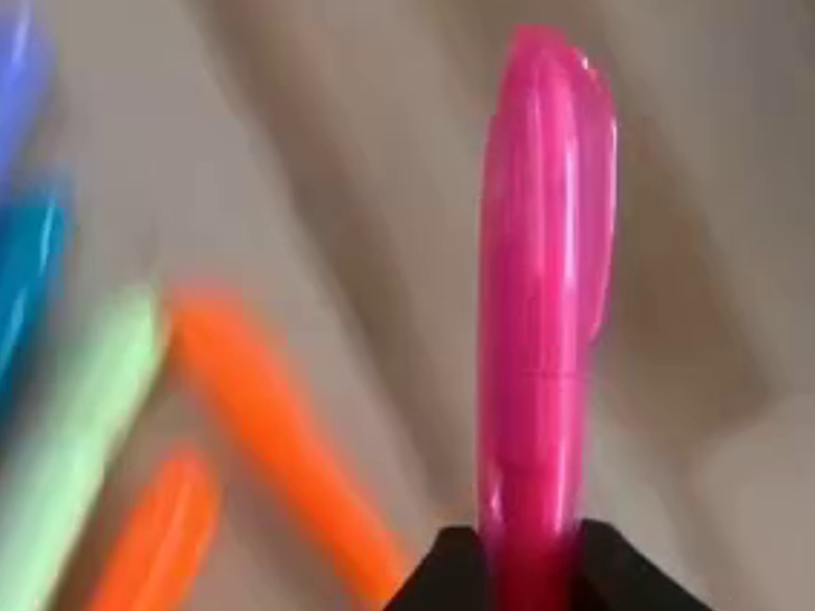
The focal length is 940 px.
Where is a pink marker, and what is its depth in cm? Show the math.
Position in the image: (551, 157)
Endpoints: (478, 421), (582, 429)
Span in the image = √((582 - 478)² + (429 - 421)²) = 104 px
True span ≈ 1.1 cm
Depth = focal length × true span / span in the image = 940 × 1.1 / 104 = 9.9 cm
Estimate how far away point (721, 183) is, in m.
0.224
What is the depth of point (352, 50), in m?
0.206
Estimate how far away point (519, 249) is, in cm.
9.9
